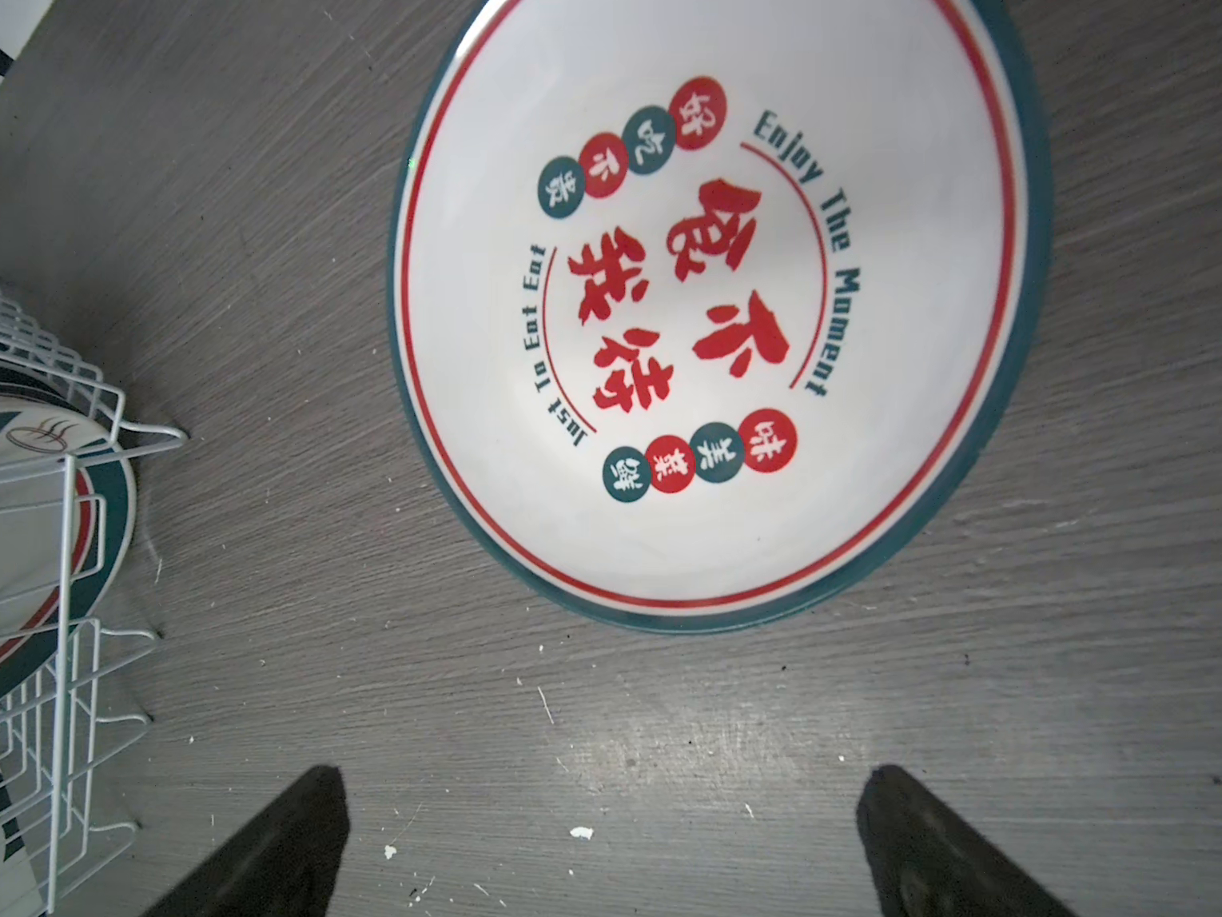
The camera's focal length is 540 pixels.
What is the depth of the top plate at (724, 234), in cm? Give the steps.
Real span ≈ 20.0 cm
Edges: (393, 315), (1035, 315)
Span in pixels = 1035 − 393 = 642 px
Distance = focal length × real span ÷ span in pixels = 540 × 20.0 ÷ 642 = 16.8 cm
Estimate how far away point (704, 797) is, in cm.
21.6
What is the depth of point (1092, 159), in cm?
14.1
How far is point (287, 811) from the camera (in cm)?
8.0
